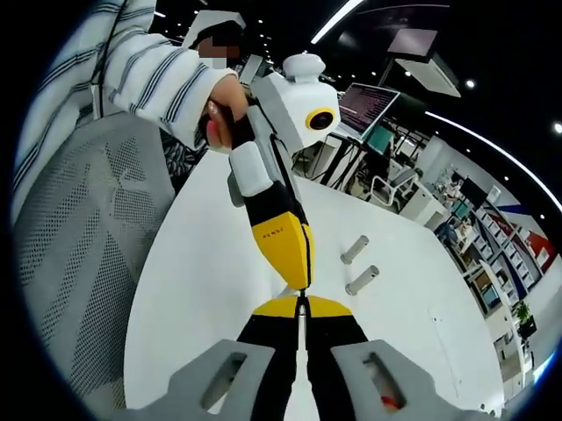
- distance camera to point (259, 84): 12.5 cm
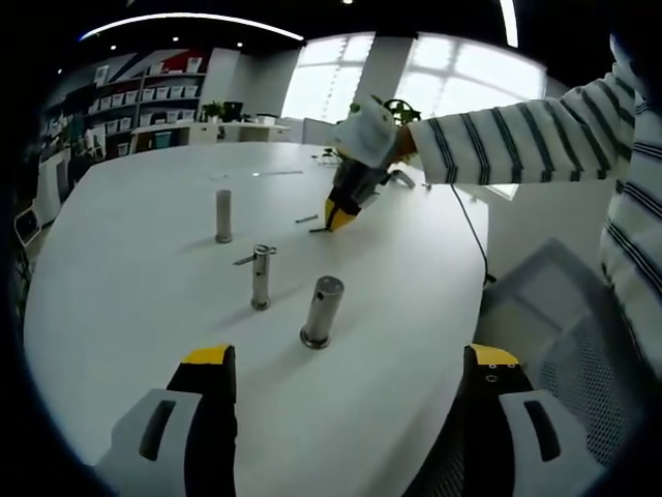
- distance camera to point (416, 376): 17.1 cm
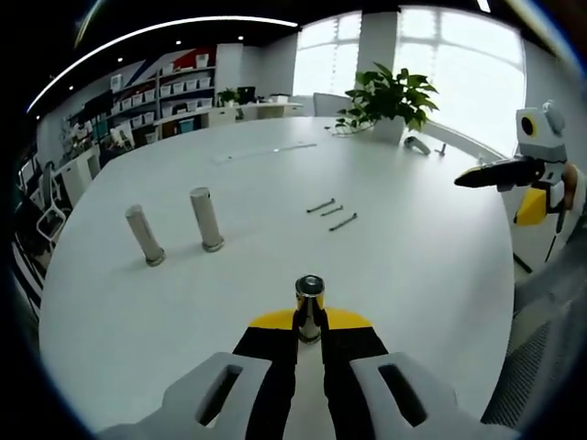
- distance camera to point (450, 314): 13.8 cm
